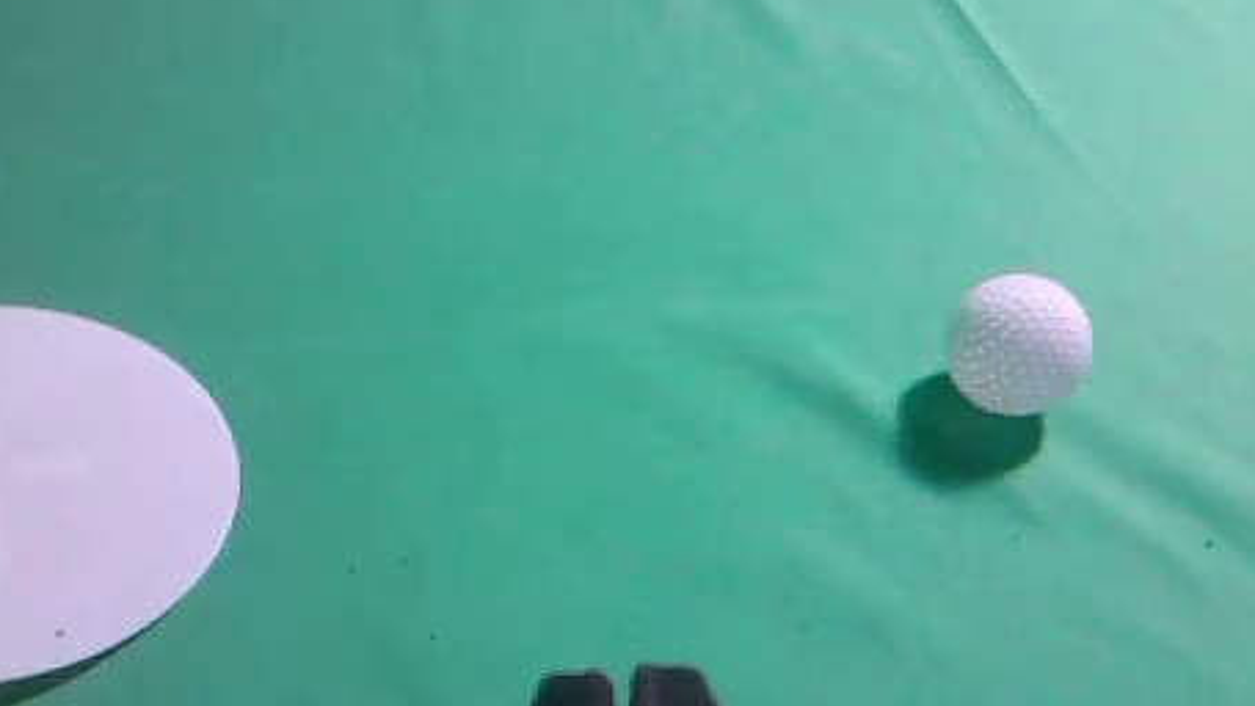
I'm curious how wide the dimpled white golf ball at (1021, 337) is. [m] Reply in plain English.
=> The true width of the dimpled white golf ball at (1021, 337) is 0.04 m.
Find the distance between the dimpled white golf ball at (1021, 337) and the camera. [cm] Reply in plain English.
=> From where the picture was taken, the dimpled white golf ball at (1021, 337) is about 37 cm away.
